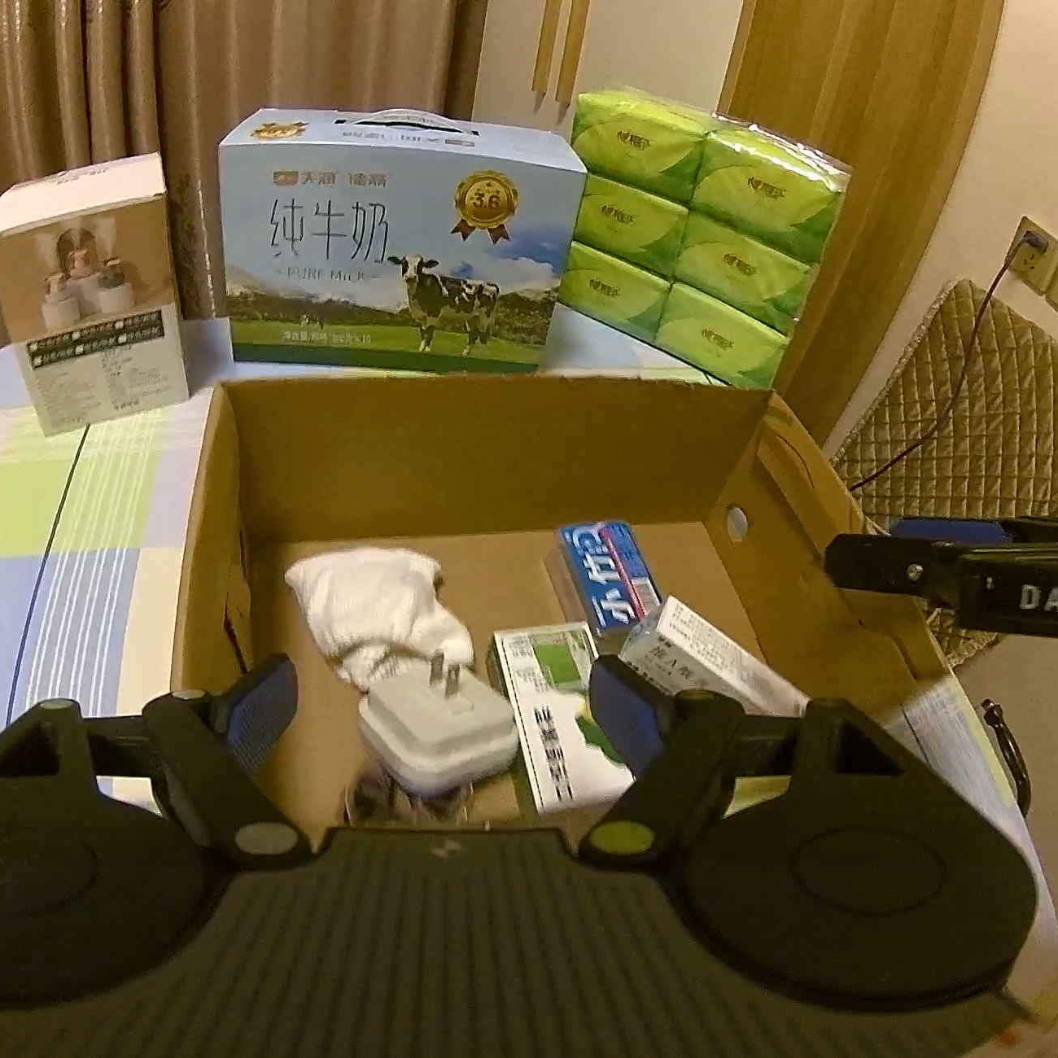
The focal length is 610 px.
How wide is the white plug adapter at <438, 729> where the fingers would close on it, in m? Approximately 0.074 meters
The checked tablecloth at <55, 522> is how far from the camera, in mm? Approximately 371 millimeters
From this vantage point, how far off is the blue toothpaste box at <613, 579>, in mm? Approximately 357 millimeters
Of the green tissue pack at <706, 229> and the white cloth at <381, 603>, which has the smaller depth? The white cloth
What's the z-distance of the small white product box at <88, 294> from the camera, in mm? Approximately 360 millimeters
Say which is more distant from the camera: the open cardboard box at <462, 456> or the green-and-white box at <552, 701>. The open cardboard box
